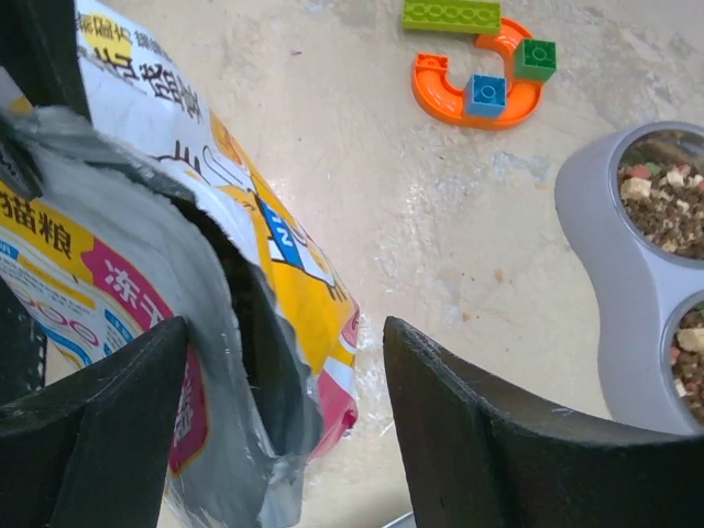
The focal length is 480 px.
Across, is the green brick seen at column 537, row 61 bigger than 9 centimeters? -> No
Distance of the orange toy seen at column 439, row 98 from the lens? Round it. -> Roughly 46 centimeters from the viewpoint.
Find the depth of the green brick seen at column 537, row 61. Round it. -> Approximately 44 centimeters.
